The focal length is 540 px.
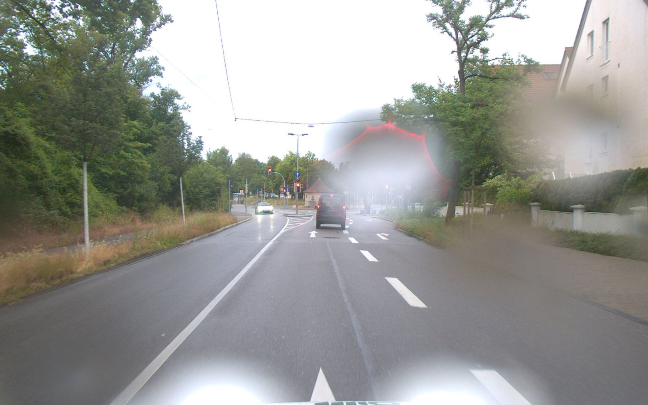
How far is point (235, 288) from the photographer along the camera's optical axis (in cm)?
929

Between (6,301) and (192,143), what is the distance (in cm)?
1456

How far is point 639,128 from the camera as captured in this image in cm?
2340

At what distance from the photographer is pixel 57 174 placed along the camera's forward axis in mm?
23638

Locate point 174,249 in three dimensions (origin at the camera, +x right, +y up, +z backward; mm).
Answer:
(-4822, -1504, -17015)

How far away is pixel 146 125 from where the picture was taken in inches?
1582

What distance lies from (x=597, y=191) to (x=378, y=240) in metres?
8.01

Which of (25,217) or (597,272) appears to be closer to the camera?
(597,272)

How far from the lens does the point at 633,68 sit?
2387 cm

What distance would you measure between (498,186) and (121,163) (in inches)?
883

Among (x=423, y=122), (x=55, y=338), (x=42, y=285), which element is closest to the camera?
(x=55, y=338)

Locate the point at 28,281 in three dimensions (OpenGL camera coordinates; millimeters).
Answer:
(-5132, -1345, -9284)

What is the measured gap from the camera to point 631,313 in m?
7.90

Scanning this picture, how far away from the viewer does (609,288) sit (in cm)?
1005

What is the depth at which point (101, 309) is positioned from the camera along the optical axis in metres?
7.80

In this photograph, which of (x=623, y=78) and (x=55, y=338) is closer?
(x=55, y=338)

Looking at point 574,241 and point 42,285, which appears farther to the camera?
point 574,241

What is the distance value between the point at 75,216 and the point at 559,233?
19758 mm

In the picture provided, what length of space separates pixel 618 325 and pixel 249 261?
8.31 metres

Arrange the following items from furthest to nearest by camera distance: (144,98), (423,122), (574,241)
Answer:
(144,98)
(423,122)
(574,241)

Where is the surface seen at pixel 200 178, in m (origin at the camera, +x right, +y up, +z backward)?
(-11.74, 1.81, -49.86)

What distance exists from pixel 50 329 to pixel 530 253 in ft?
44.1

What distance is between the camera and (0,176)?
61.1ft
